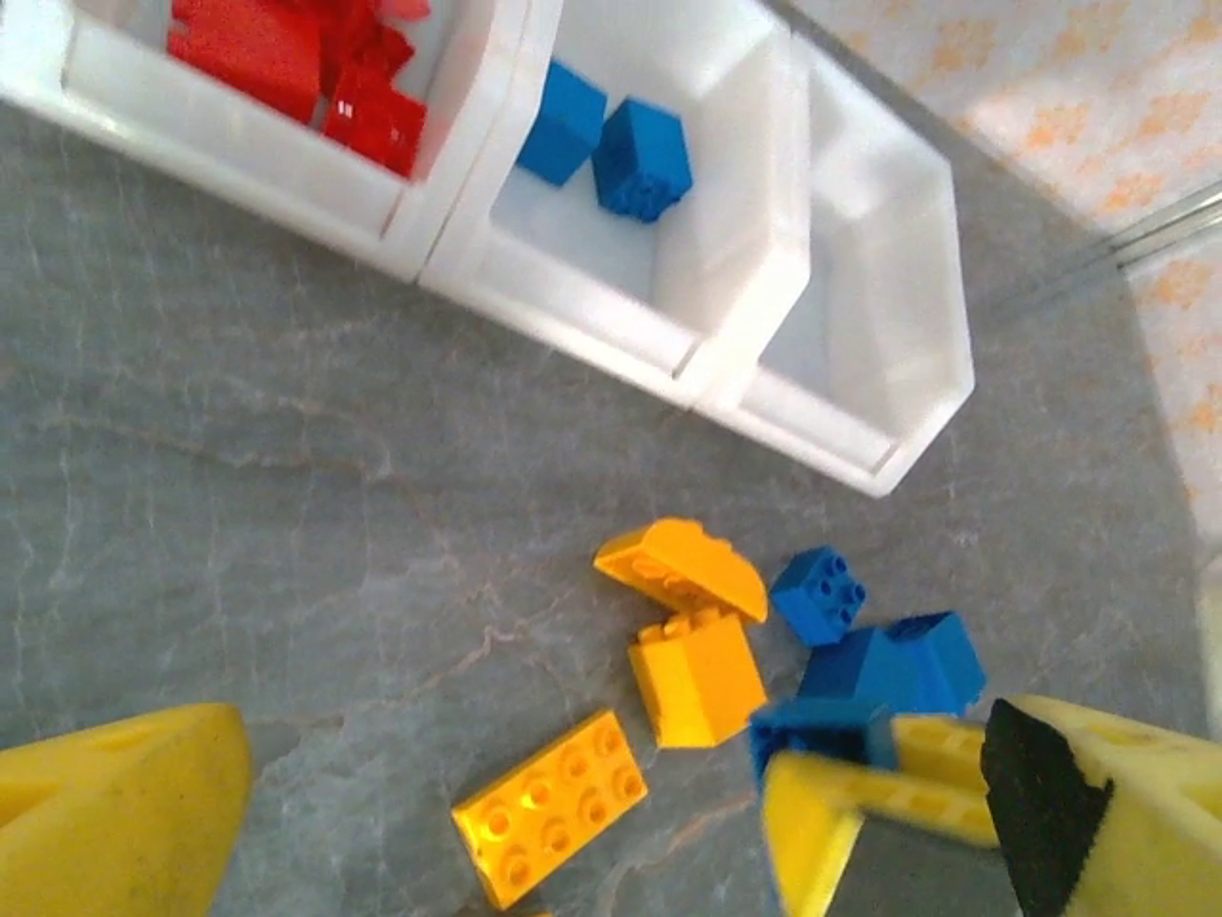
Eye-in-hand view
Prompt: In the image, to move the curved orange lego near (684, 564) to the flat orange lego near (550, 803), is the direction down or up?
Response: down

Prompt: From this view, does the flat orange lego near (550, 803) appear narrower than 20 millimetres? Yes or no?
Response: no

